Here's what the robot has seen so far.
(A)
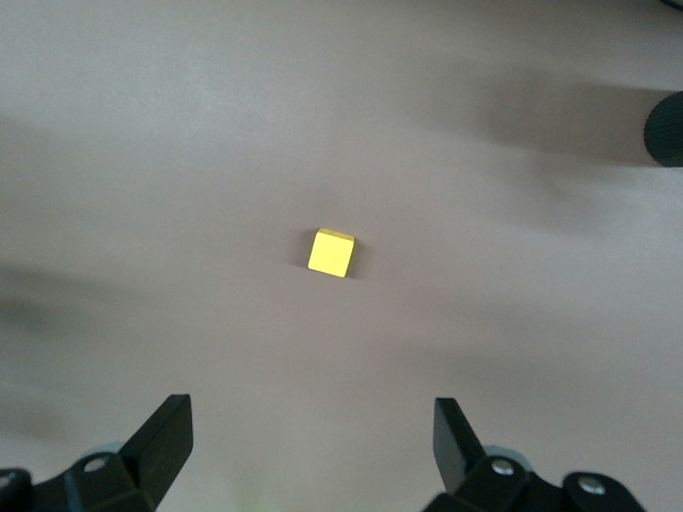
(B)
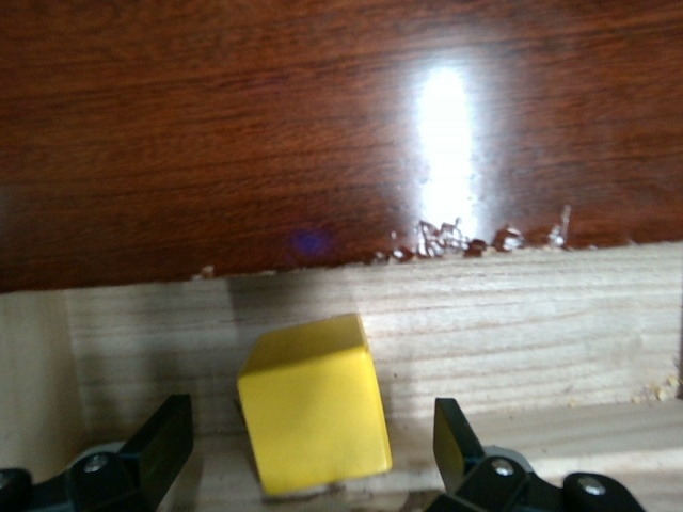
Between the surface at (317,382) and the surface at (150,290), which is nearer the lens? The surface at (317,382)
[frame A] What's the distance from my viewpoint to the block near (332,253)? 53.3 centimeters
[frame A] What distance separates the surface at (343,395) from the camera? 62.6 centimeters
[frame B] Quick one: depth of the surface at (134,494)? 9.0 centimeters
